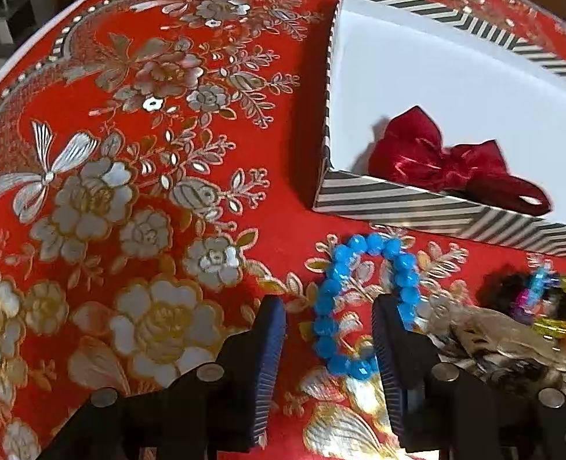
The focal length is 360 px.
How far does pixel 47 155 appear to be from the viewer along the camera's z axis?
180mm

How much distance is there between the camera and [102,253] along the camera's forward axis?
15.8 cm

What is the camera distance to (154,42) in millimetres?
235

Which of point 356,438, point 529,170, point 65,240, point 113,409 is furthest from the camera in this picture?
point 529,170

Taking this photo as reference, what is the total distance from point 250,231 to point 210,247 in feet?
0.069

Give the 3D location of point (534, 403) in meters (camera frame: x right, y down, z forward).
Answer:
(0.053, 0.039, 0.057)

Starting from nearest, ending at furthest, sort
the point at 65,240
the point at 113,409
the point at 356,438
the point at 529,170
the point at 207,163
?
the point at 113,409 < the point at 356,438 < the point at 65,240 < the point at 207,163 < the point at 529,170

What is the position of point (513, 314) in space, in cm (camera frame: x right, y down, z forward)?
(11.2, 4.3, 14.6)

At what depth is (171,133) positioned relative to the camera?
195mm

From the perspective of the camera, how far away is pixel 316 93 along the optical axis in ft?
0.734

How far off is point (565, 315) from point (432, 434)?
16.7 centimetres

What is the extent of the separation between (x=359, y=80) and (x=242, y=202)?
128 millimetres

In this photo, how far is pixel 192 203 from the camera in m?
0.176

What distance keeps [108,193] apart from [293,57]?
16.0cm

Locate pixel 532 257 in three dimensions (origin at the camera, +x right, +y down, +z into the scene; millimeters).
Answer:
(155, 19, 183)

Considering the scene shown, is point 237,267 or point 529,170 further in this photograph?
point 529,170

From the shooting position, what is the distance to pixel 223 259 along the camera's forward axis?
0.539 ft

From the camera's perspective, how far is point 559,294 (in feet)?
0.530

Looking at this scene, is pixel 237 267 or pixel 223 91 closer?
pixel 237 267

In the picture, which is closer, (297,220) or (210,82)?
(297,220)

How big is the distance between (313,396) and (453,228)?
0.109 m

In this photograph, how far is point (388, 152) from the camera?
0.596 feet

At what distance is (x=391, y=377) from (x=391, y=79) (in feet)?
0.728
